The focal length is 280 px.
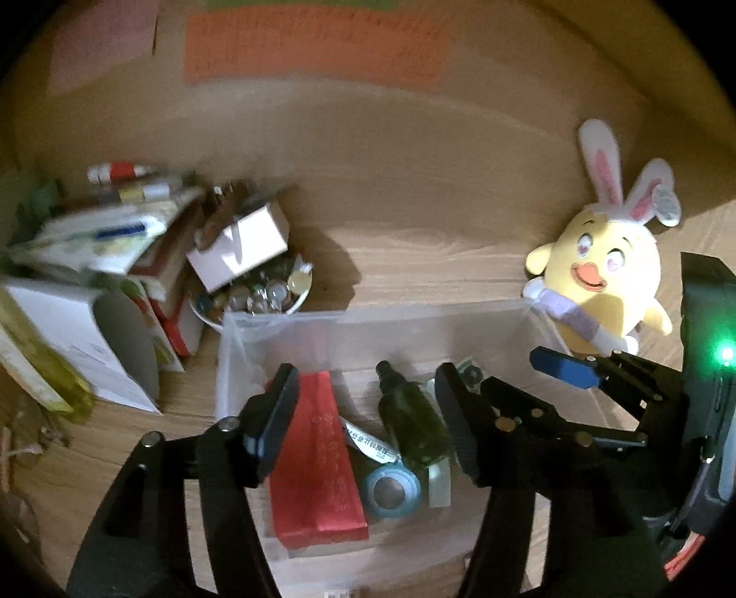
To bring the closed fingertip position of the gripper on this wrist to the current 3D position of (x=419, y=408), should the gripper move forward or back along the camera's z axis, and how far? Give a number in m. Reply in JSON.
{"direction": "forward", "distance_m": 0.039}

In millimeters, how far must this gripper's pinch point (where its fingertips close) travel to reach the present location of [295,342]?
80

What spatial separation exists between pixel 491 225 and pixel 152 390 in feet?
1.211

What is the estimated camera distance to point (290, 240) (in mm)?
266

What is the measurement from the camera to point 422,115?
0.657 ft

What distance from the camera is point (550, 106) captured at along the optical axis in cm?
19.2

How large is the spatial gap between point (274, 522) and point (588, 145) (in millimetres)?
435

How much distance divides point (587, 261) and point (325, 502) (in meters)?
0.323

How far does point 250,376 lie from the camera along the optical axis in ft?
0.633

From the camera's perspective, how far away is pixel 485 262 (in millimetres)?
336

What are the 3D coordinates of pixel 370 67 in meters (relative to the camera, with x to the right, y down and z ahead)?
(0.003, -0.178, 0.165)

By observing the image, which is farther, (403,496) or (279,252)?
(279,252)

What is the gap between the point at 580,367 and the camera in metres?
0.143

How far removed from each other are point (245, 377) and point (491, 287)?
313mm

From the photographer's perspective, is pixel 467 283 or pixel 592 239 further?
pixel 467 283

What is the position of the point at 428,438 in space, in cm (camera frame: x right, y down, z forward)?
(3.6, 8.4, 15.1)

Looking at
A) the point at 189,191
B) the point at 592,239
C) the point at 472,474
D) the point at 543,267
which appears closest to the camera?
the point at 472,474

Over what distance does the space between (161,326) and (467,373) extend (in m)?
0.256

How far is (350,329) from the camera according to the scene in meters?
0.193

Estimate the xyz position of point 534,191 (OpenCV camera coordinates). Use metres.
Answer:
(0.191, -0.122, 0.267)

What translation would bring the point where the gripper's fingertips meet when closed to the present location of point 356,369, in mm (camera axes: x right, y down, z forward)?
(-9, 26, 104)

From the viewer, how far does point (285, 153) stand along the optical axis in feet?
0.676

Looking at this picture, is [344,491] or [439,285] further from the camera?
[439,285]

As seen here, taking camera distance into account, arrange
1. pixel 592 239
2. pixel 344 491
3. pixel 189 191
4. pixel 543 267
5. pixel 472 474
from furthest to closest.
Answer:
pixel 543 267 → pixel 592 239 → pixel 189 191 → pixel 344 491 → pixel 472 474

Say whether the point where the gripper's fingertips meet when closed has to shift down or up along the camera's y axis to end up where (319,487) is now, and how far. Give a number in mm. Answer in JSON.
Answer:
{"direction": "down", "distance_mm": 80}

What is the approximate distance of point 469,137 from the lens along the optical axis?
21.8cm

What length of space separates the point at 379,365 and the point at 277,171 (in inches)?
7.31
